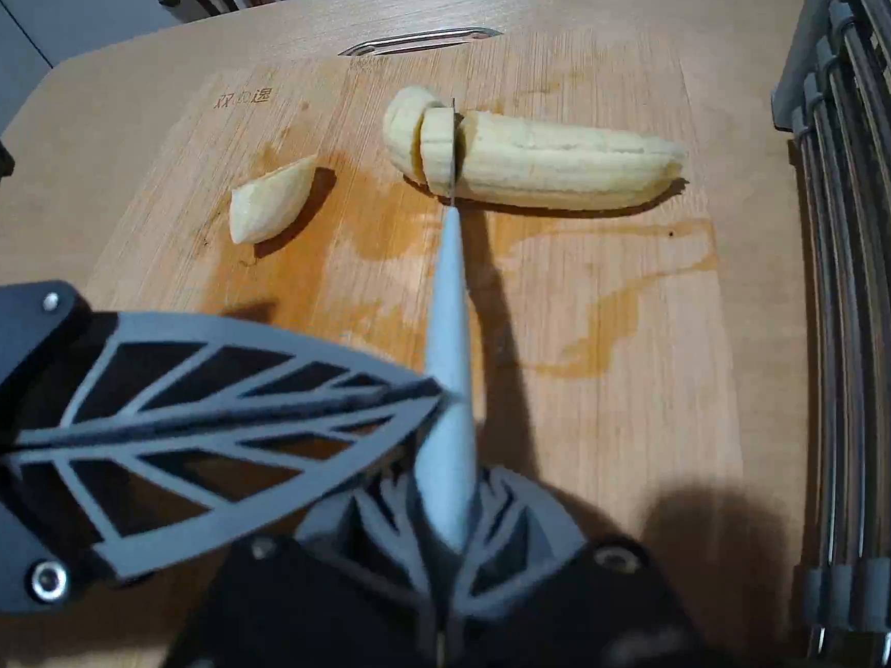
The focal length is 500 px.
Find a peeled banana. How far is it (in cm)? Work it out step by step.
Position in the image: (516, 161)
Edges: (383, 130), (664, 191)
Size in the image = sqrt((664 - 383)^2 + (191 - 130)^2) = 288 px
Actual size ≈ 10.0 cm
Depth = focal length * actual size / size in the image = 500 * 10.0 / 288 = 17.4 cm
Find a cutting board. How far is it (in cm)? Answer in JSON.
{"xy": [603, 366], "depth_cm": 14.7}
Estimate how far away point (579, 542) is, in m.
0.077
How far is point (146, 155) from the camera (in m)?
0.284
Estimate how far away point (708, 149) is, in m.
0.200
